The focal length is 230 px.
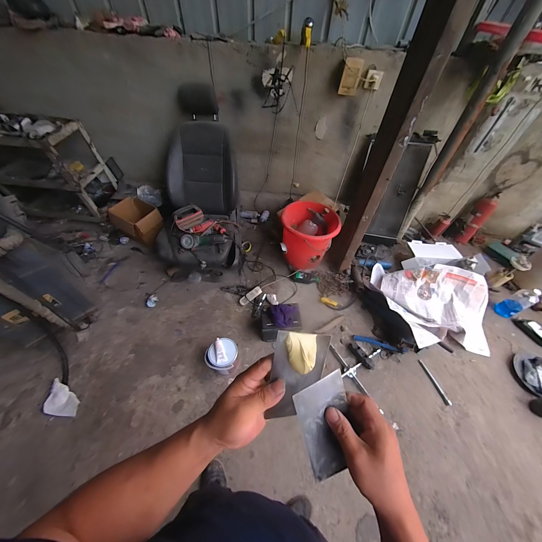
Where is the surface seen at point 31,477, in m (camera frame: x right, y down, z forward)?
(-1.072, 0.928, 1.031)

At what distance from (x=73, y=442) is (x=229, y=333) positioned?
896 mm

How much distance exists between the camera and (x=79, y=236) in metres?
2.020

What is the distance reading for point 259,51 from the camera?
55.04 inches

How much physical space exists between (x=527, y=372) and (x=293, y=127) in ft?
7.066

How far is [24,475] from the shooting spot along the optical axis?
101.9 cm

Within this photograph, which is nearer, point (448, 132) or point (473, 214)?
point (448, 132)

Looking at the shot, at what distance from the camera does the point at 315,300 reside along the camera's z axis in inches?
62.84

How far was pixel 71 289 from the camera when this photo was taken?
1.265m

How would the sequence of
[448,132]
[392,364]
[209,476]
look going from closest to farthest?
[209,476] < [392,364] < [448,132]

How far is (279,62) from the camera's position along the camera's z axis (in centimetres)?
142.8

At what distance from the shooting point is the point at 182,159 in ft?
5.546

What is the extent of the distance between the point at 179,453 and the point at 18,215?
4.682 feet

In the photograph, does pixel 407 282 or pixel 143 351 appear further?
pixel 407 282

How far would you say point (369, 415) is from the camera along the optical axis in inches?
11.66

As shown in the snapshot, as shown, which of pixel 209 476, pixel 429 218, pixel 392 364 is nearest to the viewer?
pixel 209 476

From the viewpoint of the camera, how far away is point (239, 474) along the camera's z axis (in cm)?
105.1

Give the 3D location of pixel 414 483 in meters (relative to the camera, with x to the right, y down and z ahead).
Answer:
(0.678, 1.005, 1.090)

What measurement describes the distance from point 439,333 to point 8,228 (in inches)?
86.30

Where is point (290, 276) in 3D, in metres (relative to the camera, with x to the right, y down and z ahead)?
(0.147, 0.043, 1.747)

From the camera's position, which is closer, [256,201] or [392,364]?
[392,364]

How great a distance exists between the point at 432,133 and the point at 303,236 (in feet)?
3.842

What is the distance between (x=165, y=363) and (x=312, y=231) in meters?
1.238
